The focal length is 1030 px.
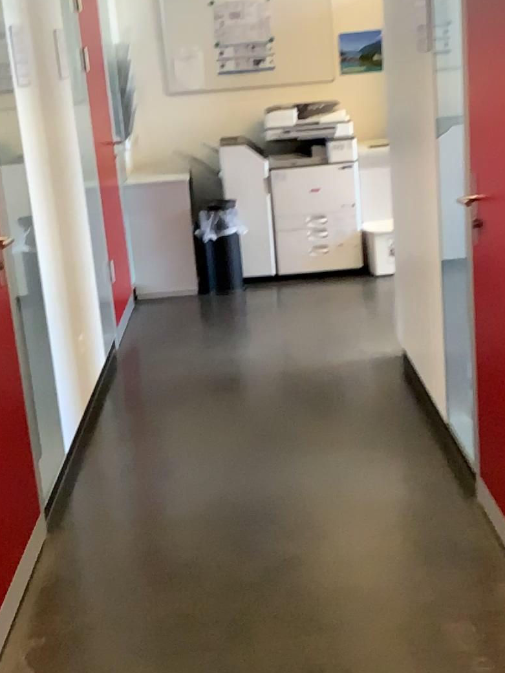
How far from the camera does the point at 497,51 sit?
2664 mm

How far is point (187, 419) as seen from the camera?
177 inches

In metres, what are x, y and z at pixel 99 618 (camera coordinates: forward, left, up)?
(3.03, 0.45, -0.82)

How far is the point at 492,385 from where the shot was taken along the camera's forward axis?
3094 millimetres

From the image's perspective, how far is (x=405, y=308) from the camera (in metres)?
4.59

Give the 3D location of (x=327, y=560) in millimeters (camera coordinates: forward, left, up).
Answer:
(3236, -233, -695)

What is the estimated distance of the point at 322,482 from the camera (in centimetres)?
379

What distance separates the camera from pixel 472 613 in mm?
2884

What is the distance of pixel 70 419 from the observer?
4.24 meters

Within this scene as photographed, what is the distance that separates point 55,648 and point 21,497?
1.92ft

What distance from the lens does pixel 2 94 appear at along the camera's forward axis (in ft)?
11.4

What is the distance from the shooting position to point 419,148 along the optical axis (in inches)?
155

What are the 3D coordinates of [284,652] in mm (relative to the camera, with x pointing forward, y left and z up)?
(2780, -83, -841)
